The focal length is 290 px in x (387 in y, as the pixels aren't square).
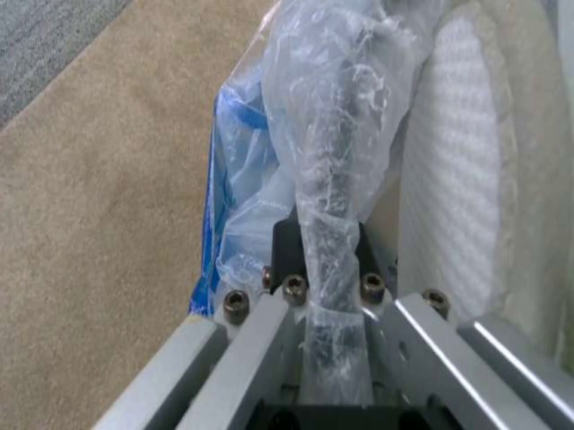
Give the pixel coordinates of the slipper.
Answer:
(454, 178)

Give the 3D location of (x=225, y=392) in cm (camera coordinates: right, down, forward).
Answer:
(-1.3, 2.9, 6.3)

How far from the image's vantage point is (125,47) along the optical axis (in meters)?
0.53

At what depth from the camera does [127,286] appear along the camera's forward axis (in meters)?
0.36

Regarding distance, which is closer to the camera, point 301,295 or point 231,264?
point 301,295

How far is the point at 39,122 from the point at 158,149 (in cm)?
18.2

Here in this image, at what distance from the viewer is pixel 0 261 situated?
34.8 cm

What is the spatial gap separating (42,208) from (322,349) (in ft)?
1.45

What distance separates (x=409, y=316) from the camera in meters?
0.08

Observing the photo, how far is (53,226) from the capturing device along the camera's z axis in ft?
1.22

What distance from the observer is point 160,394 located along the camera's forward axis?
6.3 centimetres

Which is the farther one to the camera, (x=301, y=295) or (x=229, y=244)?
(x=229, y=244)

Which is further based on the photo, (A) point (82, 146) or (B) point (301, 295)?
(A) point (82, 146)

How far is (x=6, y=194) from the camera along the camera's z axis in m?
0.38

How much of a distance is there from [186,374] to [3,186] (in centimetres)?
48.1

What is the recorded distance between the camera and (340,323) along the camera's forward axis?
9.3 centimetres

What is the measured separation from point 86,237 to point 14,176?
13.2 centimetres

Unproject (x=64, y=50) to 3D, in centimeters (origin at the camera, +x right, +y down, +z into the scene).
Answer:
(-39.9, -22.5, 51.5)
